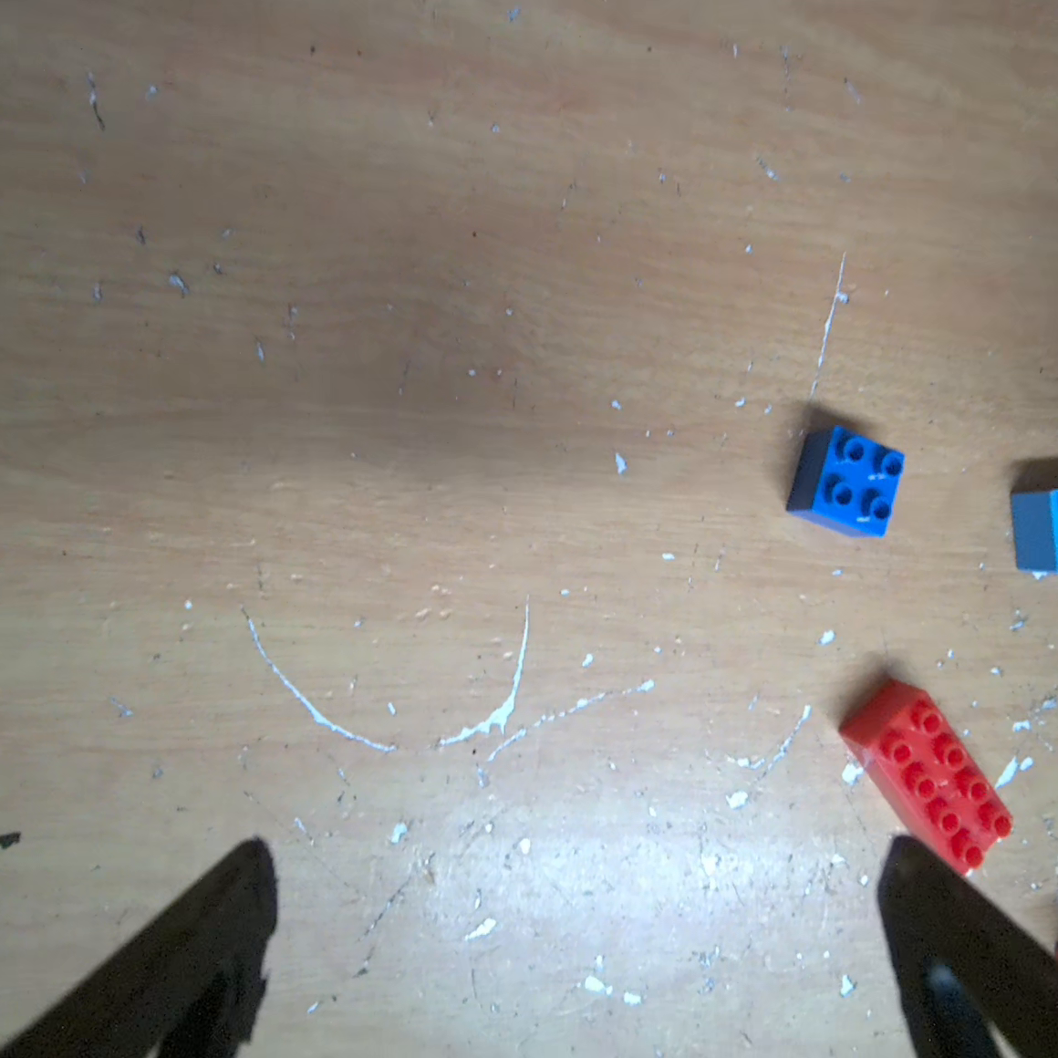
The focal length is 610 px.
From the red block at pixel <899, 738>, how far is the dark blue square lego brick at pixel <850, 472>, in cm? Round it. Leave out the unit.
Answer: 10
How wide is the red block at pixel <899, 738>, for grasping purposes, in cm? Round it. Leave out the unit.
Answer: 4
